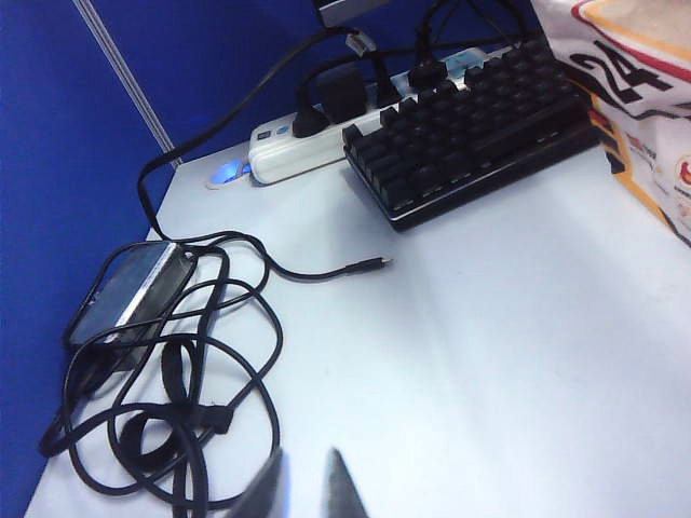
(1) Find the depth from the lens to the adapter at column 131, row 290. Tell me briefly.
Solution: Its depth is about 37.1 cm.
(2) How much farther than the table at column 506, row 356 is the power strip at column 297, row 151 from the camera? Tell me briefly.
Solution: Depth difference is 24.7 cm.
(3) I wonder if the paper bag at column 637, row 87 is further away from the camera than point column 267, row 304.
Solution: No
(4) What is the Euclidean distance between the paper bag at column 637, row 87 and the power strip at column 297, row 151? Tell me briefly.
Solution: Estimated: 33.1 cm.
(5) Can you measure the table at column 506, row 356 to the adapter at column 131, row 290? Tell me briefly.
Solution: Looks like 27.4 cm.
